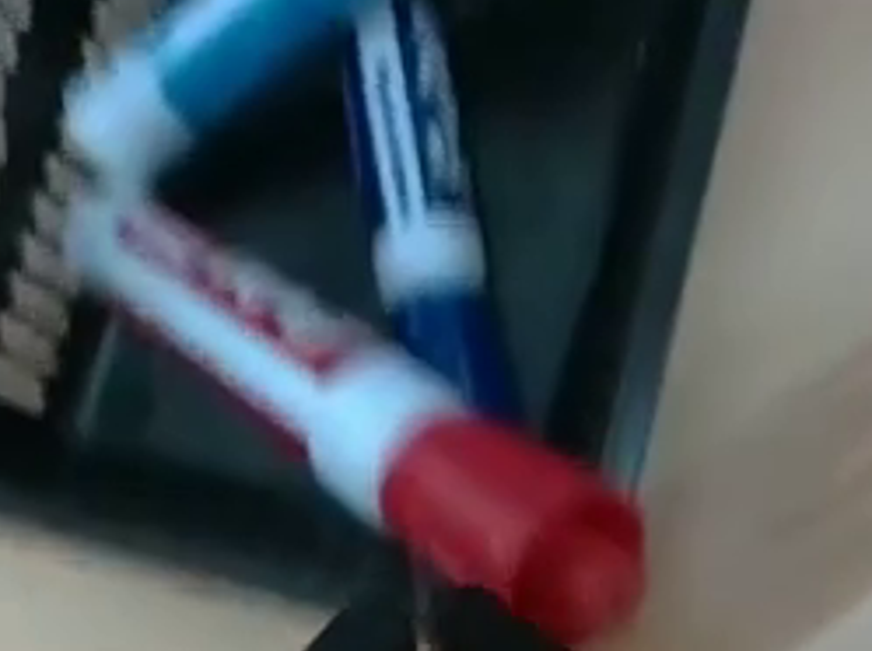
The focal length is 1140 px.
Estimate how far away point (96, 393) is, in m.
0.20
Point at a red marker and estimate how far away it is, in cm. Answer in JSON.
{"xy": [506, 516], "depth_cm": 10.8}
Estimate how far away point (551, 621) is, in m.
0.11
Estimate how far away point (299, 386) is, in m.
0.13
